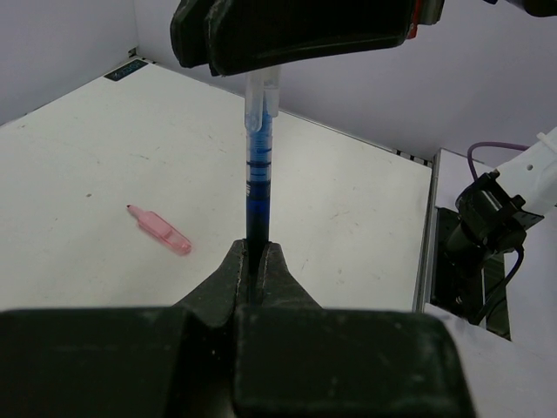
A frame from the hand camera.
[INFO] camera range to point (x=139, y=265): 435mm.
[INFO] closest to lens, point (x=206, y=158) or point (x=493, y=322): Point (x=493, y=322).
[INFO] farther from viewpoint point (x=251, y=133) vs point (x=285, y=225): Point (x=285, y=225).
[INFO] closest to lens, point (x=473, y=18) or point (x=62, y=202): Point (x=62, y=202).
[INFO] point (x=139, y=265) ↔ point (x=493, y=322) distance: 486mm.
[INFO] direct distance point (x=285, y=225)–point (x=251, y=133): 403mm.
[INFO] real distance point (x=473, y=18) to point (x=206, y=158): 502mm.
